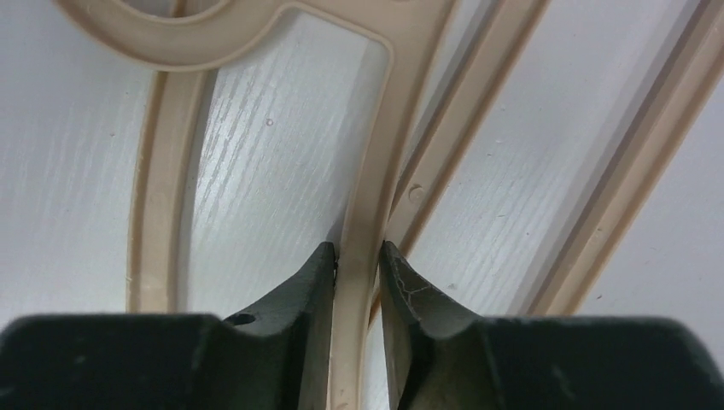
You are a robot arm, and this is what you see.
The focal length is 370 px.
Question: Guess how far the spot at pixel (516, 197) is from the lens. (Unit: m) Format: JSON
Answer: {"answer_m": 0.148}

Question: From the camera's point of view, which is nearer: the spot at pixel (518, 309) or the spot at pixel (578, 34)? Format: JSON
Answer: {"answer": "spot at pixel (578, 34)"}

Question: depth of the spot at pixel (495, 241)
(Unit: m) Format: JSON
Answer: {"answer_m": 0.153}

Question: Where along the depth axis is the spot at pixel (339, 145), counting from the camera? (Unit: m) Format: JSON
Answer: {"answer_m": 0.137}

Question: From where this photo was taken, how far away is the spot at pixel (294, 39)? (Unit: m) Format: JSON
Answer: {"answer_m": 0.126}

Question: How far from the camera would you say the spot at pixel (411, 283) is? (Unit: m) Format: JSON
Answer: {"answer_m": 0.098}

